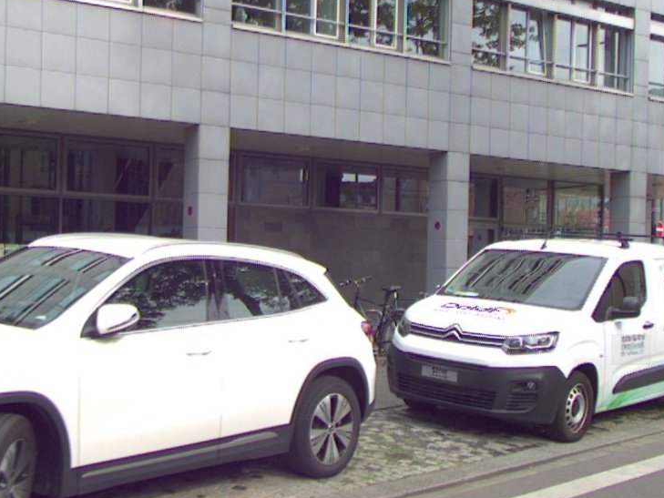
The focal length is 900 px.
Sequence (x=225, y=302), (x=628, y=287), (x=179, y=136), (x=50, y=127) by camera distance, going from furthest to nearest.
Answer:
(x=179, y=136) → (x=50, y=127) → (x=628, y=287) → (x=225, y=302)

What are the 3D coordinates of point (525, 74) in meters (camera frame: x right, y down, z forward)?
(4.18, -3.73, 20.94)

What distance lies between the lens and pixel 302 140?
18820 millimetres

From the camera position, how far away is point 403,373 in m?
8.82

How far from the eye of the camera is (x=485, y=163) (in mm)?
23012

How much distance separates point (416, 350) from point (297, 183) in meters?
21.9

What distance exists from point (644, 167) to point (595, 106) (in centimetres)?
214

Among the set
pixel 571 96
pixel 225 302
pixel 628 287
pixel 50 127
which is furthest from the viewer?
pixel 571 96

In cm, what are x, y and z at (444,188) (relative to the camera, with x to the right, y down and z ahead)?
(232, -123, 1980)

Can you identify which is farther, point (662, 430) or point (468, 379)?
point (662, 430)

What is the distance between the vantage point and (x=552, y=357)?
26.8ft

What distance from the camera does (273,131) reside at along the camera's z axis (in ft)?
57.3

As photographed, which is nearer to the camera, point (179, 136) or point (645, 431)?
point (645, 431)

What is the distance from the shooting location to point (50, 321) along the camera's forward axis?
4682mm

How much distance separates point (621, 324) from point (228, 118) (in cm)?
918

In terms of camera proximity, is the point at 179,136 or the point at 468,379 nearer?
the point at 468,379

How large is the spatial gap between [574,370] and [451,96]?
39.6ft

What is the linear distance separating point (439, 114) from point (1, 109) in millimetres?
9074

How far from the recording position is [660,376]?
9642mm

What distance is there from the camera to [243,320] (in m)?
5.87

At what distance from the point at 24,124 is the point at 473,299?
1071 centimetres

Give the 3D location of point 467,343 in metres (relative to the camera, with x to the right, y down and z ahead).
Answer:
(1.19, 0.82, 8.37)

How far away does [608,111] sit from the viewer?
22.6 metres
